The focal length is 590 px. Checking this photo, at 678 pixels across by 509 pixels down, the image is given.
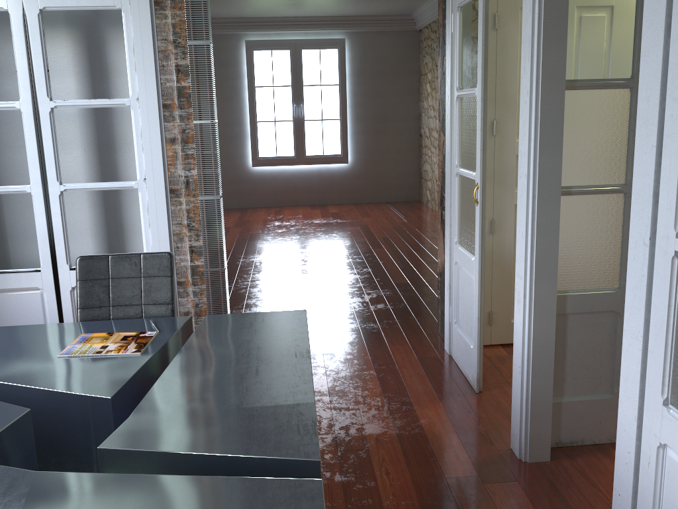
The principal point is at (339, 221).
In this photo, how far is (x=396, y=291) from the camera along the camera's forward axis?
5.01 meters

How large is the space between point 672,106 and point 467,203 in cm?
179

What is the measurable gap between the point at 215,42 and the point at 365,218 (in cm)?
371

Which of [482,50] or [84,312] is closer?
[84,312]

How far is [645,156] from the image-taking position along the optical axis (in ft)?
5.10

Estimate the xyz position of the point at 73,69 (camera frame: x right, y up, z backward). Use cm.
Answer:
(-150, 86, -332)

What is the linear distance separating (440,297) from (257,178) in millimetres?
6234

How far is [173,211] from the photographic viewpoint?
315 cm

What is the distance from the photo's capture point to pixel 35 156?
120 inches

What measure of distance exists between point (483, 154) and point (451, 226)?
69 centimetres

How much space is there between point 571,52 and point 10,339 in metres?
2.52

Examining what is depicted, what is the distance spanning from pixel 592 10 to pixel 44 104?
103 inches

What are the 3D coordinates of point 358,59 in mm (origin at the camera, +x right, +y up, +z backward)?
(316, 2616, -9493)

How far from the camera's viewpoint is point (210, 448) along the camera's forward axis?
1.53 metres

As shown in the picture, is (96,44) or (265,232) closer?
(96,44)

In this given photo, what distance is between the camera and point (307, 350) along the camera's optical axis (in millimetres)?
2149

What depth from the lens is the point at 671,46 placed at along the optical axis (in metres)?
1.45

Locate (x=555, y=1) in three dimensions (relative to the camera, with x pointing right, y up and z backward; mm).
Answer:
(809, 823, -2195)

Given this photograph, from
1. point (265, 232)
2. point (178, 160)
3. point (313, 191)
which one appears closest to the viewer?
point (178, 160)

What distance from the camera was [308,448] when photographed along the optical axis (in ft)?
4.99

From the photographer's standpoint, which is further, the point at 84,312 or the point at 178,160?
the point at 178,160

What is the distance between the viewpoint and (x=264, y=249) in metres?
6.70

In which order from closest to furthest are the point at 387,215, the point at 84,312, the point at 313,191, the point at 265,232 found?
the point at 84,312 → the point at 265,232 → the point at 387,215 → the point at 313,191
